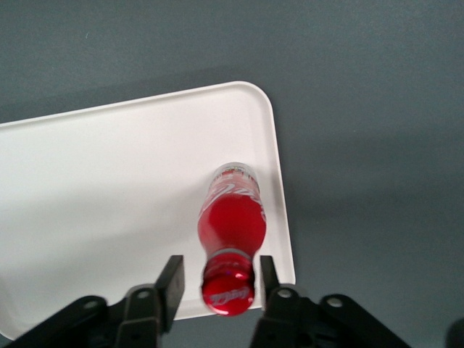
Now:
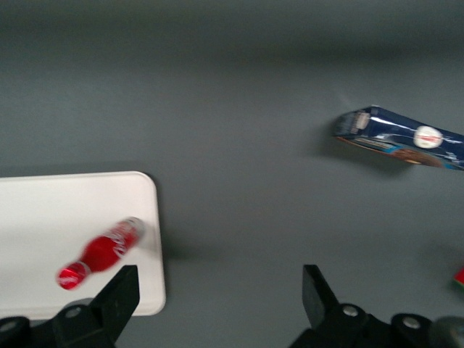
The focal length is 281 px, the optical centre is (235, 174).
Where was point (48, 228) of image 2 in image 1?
[99, 196]
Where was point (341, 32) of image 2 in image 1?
out of view
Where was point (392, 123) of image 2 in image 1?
out of view
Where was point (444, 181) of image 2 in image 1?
out of view
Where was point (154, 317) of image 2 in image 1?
hidden
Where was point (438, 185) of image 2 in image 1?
out of view
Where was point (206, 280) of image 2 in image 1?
[356, 245]
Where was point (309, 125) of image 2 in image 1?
out of view
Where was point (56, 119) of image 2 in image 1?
[80, 0]
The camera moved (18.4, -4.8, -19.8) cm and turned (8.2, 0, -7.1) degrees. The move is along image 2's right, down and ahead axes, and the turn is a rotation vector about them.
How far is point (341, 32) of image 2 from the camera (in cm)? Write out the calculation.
Match in image 1: out of view, so can't triangulate
Estimated depth ≈ 47.0 cm
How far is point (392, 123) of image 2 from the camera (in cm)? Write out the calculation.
Match in image 1: out of view, so can't triangulate
Estimated depth ≈ 36.1 cm
